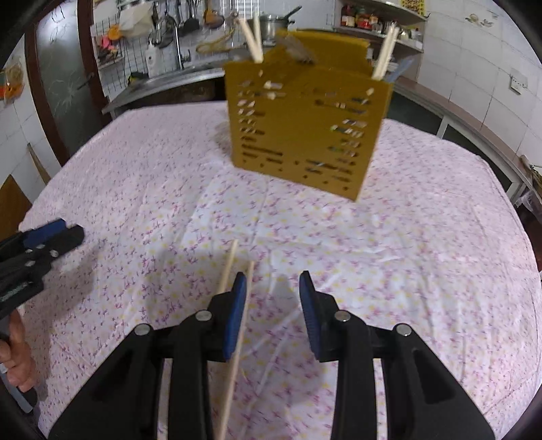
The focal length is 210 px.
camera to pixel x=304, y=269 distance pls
16.6 cm.
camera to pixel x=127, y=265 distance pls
16.3 cm.
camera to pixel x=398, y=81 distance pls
88.9 cm.
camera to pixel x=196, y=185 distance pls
22.9 cm.
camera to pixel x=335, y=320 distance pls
7.4 cm.
